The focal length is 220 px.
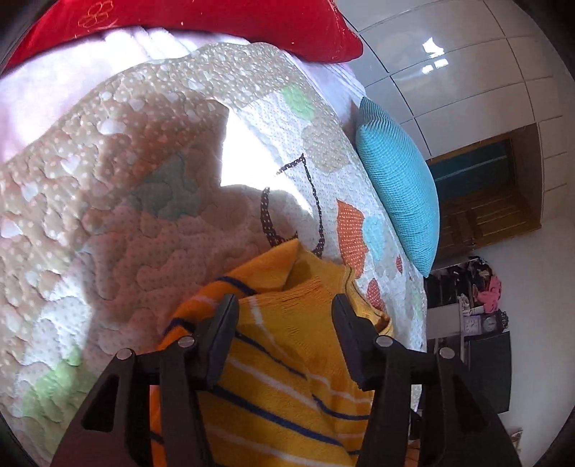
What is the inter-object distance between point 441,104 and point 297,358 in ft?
6.79

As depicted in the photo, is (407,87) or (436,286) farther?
(436,286)

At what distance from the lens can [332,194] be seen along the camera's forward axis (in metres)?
0.30

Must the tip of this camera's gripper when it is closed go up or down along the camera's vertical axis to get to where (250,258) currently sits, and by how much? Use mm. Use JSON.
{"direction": "up", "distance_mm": 20}

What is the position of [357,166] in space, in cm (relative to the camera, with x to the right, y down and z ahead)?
(13.3, -13.6, 37.7)

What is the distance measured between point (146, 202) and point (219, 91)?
141mm

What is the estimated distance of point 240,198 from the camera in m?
0.18

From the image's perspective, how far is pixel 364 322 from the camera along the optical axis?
8.8cm

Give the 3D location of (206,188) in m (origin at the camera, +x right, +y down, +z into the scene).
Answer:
(-0.058, -0.038, 0.153)

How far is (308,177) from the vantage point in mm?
264

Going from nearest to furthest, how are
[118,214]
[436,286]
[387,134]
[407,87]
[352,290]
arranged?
1. [118,214]
2. [352,290]
3. [387,134]
4. [407,87]
5. [436,286]

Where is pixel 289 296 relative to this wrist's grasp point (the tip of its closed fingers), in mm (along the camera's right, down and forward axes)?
(4, 6, 26)

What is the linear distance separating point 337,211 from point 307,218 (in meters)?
0.07

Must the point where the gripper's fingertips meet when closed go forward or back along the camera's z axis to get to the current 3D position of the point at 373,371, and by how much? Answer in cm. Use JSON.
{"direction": "back", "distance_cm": 6.6}

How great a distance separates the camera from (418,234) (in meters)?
0.45

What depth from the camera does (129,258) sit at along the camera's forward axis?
103mm

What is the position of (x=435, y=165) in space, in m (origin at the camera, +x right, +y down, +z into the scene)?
(1.985, -0.988, 2.296)

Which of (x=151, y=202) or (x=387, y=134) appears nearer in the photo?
(x=151, y=202)

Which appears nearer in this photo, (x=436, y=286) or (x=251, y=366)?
(x=251, y=366)

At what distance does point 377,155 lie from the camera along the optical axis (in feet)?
1.20

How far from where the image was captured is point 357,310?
26.6 cm

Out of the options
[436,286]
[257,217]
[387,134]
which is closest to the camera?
[257,217]

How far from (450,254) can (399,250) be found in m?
2.32

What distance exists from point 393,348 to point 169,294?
12.1 centimetres

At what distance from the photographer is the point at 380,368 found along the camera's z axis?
6.5cm

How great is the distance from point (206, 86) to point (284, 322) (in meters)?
0.22

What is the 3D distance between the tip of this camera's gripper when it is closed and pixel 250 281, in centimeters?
3.1
